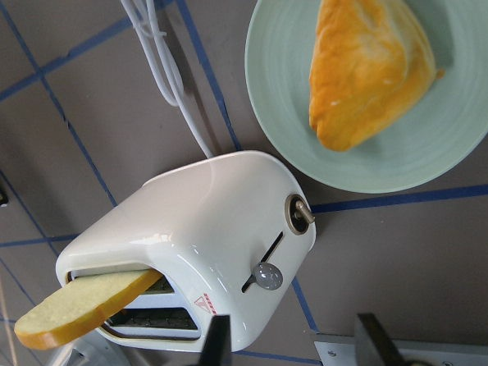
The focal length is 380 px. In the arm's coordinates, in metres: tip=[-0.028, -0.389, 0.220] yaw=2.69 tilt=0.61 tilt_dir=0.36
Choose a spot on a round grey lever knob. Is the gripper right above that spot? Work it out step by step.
Round grey lever knob: at (266, 274)
Going straight down, the gripper lands at: (386, 149)
Gap right in the picture: about -0.057 m
Gap up in the picture: about -0.063 m
Picture right, in the arm's axes = (cos(yaw), sin(yaw)) = (cos(2.69), sin(2.69)) = (-0.900, 0.436)
Picture up, in the arm's axes = (-sin(yaw), cos(yaw)) = (-0.436, -0.900)
Move = gap right * picture right + gap up * picture up = -0.057 * (-0.900, 0.436) + (-0.063) * (-0.436, -0.900) = (0.079, 0.032) m
Target = tip + move = (-0.028, -0.389) + (0.079, 0.032) = (0.051, -0.357) m
Length of the move = sqrt(0.079^2 + 0.032^2) = 0.085 m
Lined up (within 0.02 m)? 0.085 >= 0.02, so no
